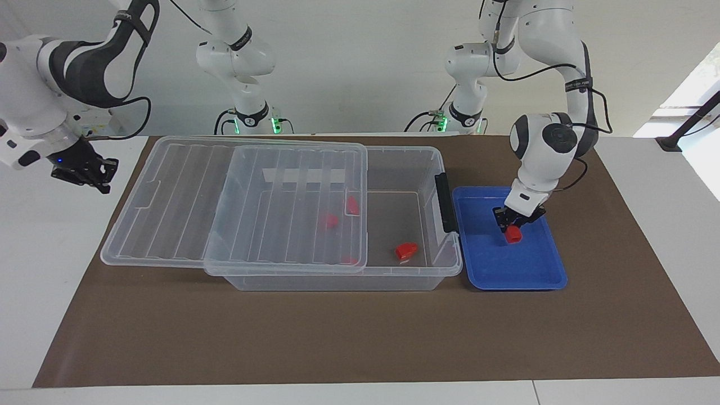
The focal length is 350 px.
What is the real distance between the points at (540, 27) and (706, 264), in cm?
85.7
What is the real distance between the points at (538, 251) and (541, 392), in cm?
36.8
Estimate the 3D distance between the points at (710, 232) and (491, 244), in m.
0.69
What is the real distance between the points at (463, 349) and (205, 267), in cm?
62.9
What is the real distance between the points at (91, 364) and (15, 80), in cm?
62.6
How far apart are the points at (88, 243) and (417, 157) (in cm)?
102.6
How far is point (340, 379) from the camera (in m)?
0.79
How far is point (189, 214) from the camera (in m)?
0.83
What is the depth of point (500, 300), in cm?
90.2
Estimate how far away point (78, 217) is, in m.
1.02
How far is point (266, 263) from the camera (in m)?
0.75
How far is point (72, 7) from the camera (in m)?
1.43
